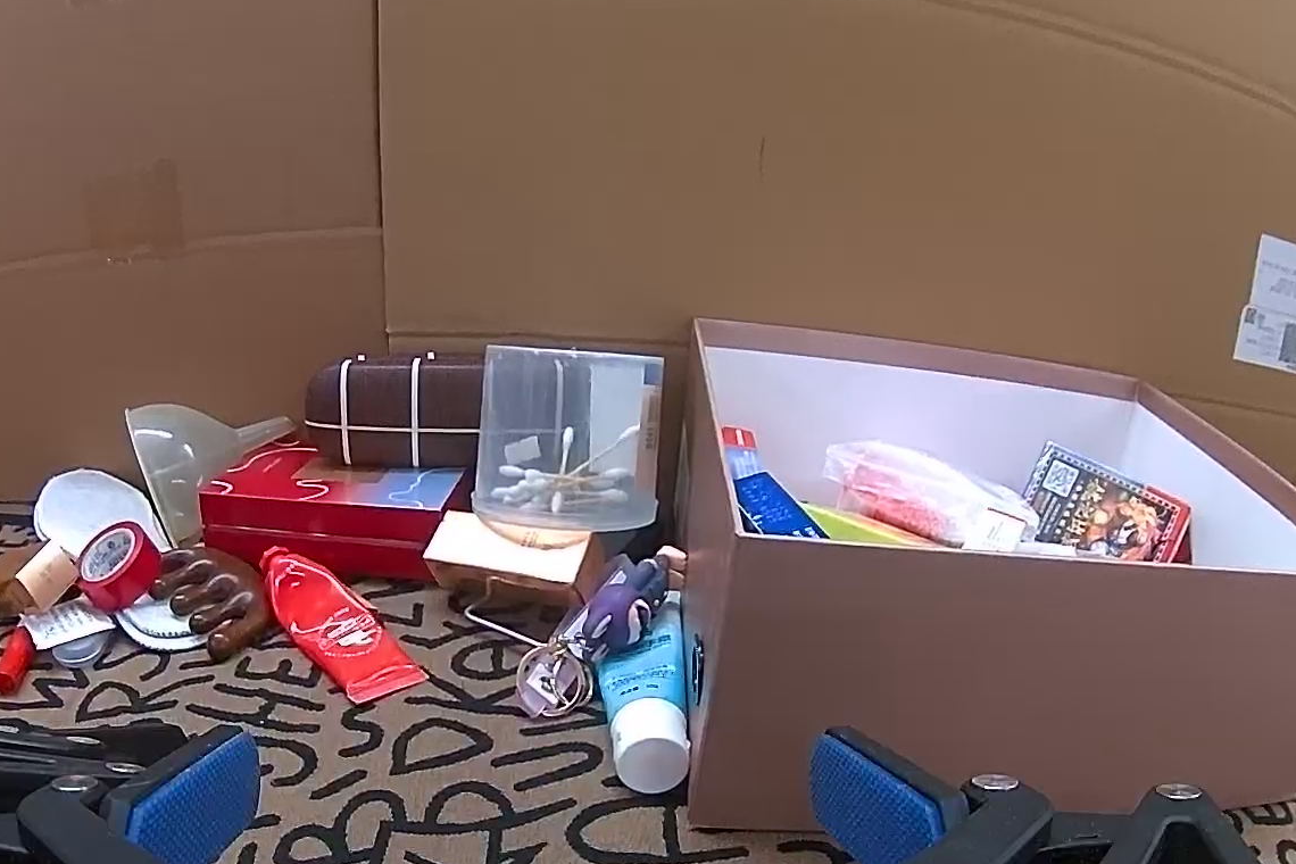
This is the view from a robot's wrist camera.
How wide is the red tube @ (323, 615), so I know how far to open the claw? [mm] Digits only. 37
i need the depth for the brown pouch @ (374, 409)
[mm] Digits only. 466
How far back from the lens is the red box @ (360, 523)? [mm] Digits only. 439
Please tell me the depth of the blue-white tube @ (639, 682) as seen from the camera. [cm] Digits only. 33.8
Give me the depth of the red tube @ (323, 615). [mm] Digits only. 404
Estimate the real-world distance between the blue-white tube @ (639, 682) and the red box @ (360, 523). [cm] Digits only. 18.0
